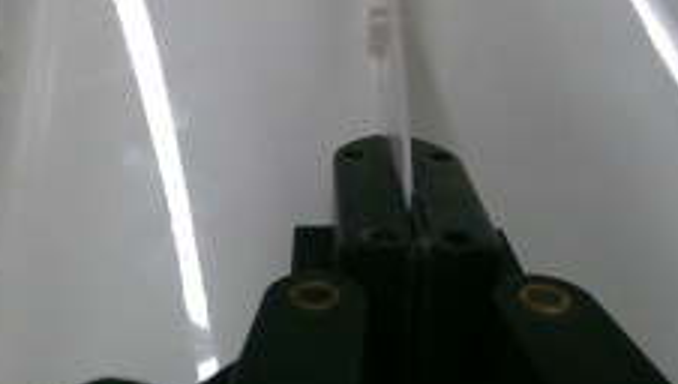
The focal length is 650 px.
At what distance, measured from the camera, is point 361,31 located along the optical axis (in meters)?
0.185

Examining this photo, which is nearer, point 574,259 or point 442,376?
point 442,376

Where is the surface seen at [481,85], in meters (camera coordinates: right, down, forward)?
(0.040, -0.030, 0.180)

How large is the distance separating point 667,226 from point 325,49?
0.102m

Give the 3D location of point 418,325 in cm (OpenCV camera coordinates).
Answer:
(1.0, 1.6, 8.1)

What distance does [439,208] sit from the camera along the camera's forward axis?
0.088m

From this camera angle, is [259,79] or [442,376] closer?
[442,376]

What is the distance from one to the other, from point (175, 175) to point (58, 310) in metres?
0.047

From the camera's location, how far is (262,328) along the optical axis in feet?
0.225

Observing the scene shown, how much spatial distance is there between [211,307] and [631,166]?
11.6 cm

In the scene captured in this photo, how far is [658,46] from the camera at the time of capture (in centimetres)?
17.8

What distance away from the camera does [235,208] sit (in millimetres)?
177

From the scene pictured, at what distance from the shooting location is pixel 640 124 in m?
0.174

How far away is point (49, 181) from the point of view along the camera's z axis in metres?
0.181

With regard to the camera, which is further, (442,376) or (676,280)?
(676,280)

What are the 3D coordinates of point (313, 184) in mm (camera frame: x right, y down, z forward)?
(-7, -2, 177)

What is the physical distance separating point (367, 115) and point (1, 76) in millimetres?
107

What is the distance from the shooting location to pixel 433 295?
7.9 centimetres

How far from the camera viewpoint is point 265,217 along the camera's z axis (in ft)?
0.577

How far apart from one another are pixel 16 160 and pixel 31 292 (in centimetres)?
3.7

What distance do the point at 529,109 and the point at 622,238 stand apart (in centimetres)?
4.1
